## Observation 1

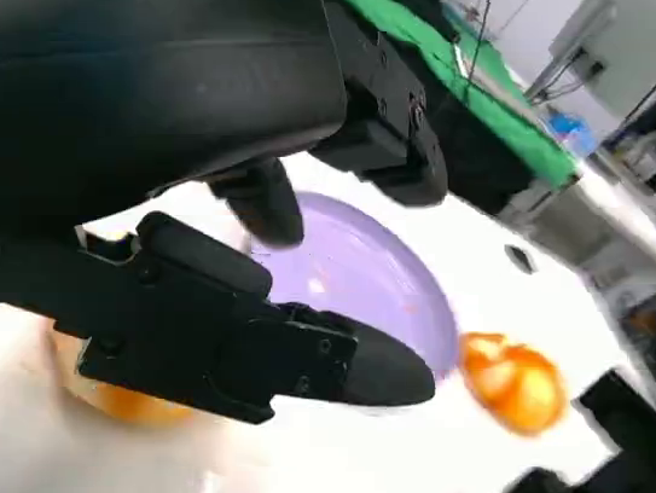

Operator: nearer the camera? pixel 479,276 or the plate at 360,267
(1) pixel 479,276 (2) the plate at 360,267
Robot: (2) the plate at 360,267
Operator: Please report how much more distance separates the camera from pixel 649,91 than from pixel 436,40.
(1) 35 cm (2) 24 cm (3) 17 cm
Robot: (3) 17 cm
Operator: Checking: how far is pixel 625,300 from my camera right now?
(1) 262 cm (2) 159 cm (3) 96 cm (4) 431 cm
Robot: (1) 262 cm
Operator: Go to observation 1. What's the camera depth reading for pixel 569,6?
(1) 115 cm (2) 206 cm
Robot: (2) 206 cm
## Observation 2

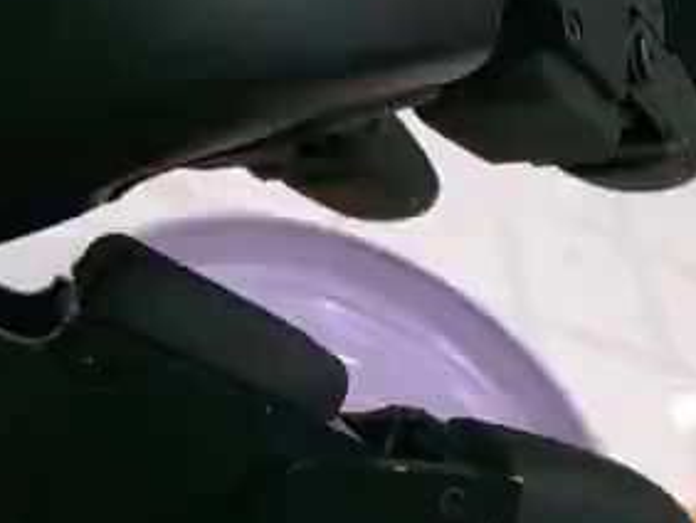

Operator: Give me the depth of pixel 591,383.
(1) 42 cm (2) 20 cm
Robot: (1) 42 cm
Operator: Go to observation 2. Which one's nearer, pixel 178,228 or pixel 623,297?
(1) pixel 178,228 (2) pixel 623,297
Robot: (1) pixel 178,228
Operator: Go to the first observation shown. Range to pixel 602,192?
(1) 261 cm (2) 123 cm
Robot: (2) 123 cm
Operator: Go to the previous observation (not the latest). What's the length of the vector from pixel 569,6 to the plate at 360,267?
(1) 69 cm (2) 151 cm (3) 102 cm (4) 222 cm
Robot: (4) 222 cm
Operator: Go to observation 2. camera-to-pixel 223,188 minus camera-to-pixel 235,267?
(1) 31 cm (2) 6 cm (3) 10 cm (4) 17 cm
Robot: (2) 6 cm
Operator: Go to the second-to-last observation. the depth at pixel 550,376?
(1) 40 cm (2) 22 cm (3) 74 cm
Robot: (1) 40 cm
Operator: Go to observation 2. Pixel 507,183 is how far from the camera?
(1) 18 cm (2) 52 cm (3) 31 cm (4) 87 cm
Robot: (2) 52 cm
